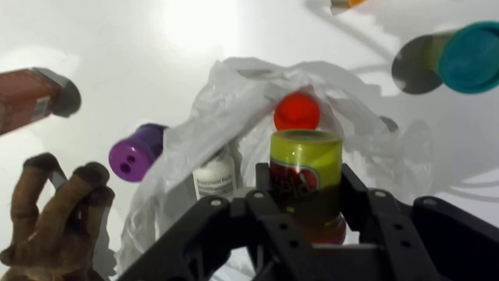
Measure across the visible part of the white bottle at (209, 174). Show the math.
True span ≈ 4.3 cm
Opposite edges: (193, 176), (234, 171)
Span in the image = sqrt((234 - 193)^2 + (176 - 171)^2) = 41 px
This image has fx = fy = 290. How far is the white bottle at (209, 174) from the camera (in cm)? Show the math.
Distance from the camera = focal length * true span / span in the image = 290 * 4.3 / 41 = 30.4 cm
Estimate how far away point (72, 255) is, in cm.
35.4
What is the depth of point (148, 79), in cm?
30.5
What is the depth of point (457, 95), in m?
0.273
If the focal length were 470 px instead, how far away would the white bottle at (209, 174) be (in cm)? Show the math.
Distance from the camera = focal length * true span / span in the image = 470 * 4.3 / 41 = 49.3 cm
